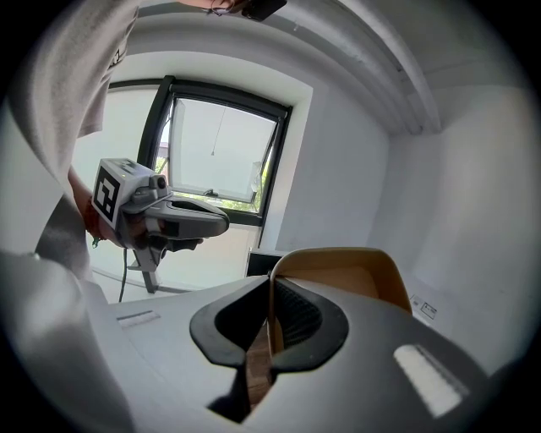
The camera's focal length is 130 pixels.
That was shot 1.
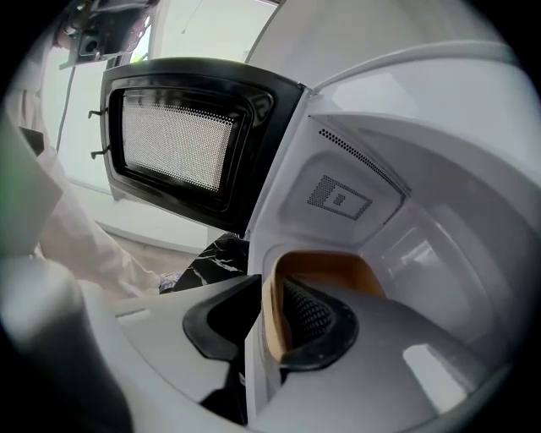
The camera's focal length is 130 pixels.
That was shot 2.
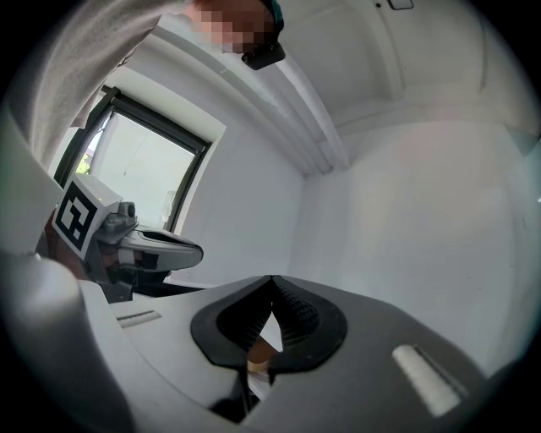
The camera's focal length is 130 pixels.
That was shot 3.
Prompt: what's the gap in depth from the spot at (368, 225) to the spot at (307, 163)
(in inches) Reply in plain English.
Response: 14.6 inches farther.

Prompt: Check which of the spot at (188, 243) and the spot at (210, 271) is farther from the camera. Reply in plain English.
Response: Farther: the spot at (210, 271)

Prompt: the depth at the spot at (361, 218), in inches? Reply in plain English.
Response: 34.2 inches from the camera.

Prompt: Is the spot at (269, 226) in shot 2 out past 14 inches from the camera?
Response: No.

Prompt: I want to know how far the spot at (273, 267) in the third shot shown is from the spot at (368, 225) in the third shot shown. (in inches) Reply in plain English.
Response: Somewhere around 33.7 inches.

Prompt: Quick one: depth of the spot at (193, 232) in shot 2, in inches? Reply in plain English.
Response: Maybe 34.0 inches.

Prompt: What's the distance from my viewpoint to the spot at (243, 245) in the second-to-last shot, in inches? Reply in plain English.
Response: Close to 9.0 inches.

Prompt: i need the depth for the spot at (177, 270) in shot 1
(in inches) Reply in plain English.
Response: It's about 36.9 inches away.

